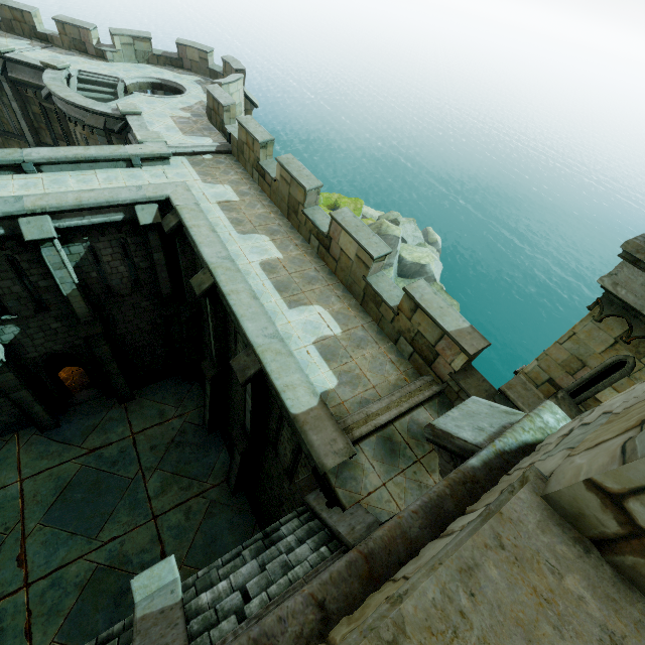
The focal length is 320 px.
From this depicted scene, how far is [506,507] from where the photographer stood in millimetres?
1199

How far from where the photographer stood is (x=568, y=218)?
259 feet

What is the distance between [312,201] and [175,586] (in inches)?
421

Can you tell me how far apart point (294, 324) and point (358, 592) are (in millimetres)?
7817

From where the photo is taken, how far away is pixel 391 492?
21.0 feet

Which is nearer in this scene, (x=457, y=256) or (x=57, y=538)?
(x=57, y=538)

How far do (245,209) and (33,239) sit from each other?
21.6ft

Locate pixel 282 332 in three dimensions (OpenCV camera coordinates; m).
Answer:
(-1.09, 0.26, 8.84)

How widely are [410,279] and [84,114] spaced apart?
77.6ft

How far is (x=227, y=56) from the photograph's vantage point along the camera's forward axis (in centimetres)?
1992

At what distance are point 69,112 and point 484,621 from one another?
73.7 ft

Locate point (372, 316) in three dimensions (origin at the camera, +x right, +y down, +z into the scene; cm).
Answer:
(152, -17, 980)

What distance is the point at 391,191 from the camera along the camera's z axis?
7025 cm

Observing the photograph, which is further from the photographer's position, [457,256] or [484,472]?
[457,256]

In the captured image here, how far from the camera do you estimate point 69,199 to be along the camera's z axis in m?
9.99

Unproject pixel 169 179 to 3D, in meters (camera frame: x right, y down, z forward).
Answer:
(-6.09, -5.69, 12.86)

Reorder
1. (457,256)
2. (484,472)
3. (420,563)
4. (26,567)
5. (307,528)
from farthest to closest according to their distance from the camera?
(457,256) > (26,567) > (307,528) > (484,472) > (420,563)

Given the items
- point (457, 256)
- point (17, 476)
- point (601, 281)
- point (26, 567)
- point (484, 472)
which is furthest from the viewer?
point (457, 256)

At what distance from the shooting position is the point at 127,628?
5.62m

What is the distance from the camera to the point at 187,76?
68.1 feet

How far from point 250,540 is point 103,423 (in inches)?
500

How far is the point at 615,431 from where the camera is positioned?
1224mm

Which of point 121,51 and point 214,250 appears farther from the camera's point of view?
point 121,51
